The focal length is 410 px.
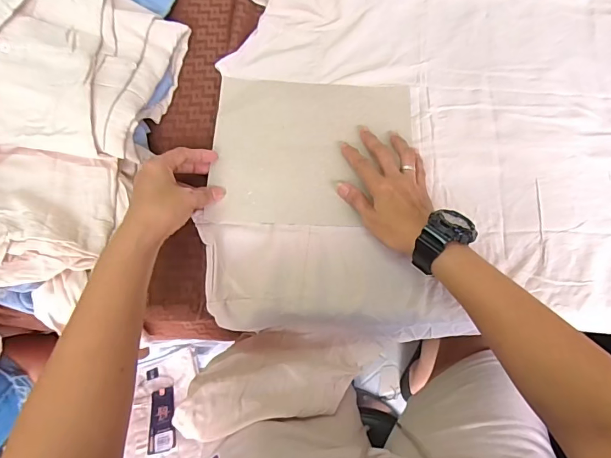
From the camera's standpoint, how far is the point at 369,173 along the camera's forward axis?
0.47 metres

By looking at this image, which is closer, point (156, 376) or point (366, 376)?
point (156, 376)

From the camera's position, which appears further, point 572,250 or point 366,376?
point 366,376

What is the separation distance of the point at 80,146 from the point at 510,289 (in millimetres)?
464

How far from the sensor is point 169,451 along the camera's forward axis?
79.6 cm

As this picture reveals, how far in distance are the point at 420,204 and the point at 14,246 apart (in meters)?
0.43

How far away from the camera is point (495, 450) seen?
46.6cm

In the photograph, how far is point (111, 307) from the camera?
1.181 ft

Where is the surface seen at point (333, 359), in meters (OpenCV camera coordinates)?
(0.038, 0.169, 0.532)

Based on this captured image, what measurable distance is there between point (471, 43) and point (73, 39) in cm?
51.2

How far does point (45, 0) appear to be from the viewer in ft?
1.64

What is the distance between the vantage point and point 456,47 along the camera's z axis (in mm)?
570

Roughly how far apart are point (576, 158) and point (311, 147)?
1.108 feet

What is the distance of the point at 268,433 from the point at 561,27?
2.192ft

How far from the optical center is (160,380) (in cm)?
88.7

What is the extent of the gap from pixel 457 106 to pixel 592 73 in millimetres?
201

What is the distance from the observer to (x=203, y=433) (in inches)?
19.28

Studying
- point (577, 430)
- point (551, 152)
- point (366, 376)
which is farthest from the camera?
point (366, 376)

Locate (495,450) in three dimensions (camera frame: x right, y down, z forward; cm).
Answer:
(22.2, 25.8, 46.6)

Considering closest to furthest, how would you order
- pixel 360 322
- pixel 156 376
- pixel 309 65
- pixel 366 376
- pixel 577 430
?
pixel 577 430, pixel 360 322, pixel 309 65, pixel 156 376, pixel 366 376

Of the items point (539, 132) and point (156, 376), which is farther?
point (156, 376)

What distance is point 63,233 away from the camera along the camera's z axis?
1.477ft

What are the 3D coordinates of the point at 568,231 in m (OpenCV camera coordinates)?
(0.316, 0.003, 0.473)
